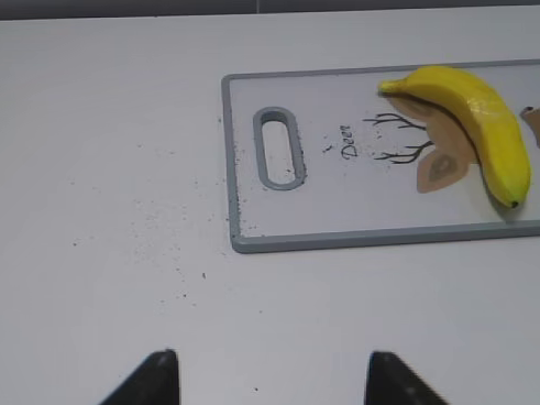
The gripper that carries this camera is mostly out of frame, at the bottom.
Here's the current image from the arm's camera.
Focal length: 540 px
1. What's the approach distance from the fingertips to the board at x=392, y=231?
30.0 centimetres
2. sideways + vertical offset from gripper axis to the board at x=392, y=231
right: 9.8 centimetres, then down: 6.3 centimetres
